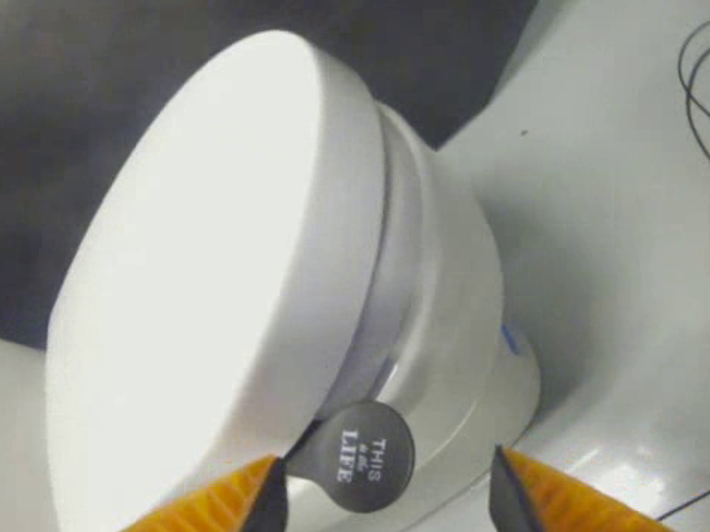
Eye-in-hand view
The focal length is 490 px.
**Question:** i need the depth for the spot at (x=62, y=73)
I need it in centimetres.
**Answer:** 51.0 cm

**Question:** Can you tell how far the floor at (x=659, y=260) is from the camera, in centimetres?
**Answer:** 50.0 cm

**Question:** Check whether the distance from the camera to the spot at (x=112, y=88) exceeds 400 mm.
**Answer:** yes

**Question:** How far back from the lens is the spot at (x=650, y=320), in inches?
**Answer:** 18.8 in

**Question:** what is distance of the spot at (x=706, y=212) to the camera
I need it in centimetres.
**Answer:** 48.3 cm

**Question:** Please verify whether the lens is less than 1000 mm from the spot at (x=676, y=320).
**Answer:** yes

